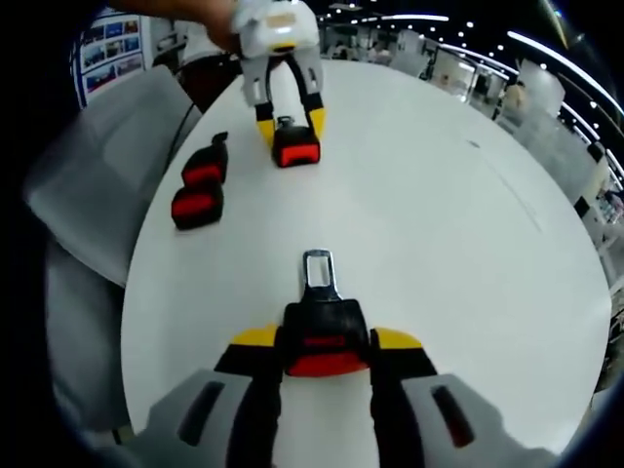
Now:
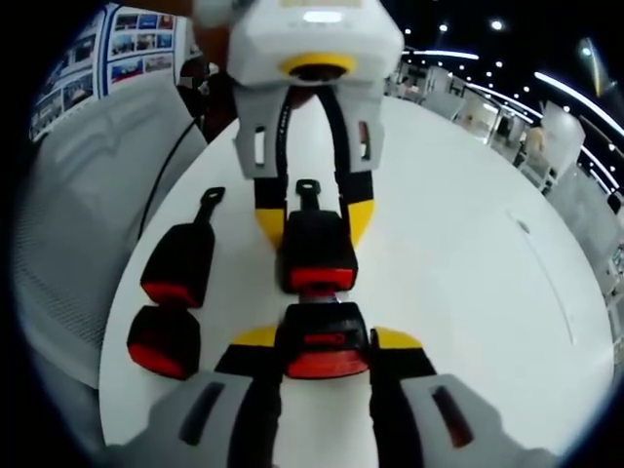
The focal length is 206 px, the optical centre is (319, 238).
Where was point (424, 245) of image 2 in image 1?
[372, 143]
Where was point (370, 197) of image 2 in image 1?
[321, 106]
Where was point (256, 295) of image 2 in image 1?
[260, 172]
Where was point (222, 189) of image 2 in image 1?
[226, 133]
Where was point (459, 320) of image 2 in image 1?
[403, 179]
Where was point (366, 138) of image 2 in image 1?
[313, 77]
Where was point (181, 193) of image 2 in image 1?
[193, 142]
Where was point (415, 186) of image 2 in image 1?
[369, 117]
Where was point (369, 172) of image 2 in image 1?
[318, 93]
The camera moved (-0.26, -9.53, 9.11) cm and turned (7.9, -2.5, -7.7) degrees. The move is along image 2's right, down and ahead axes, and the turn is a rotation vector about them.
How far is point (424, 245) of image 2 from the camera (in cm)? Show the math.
Match in image 1: (372, 143)
Lens distortion: too large to triangulate
Depth by eye ≈ 19.4 cm
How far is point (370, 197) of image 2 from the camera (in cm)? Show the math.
Match in image 1: (321, 106)
Lens distortion: too large to triangulate
Depth by eye ≈ 14.1 cm
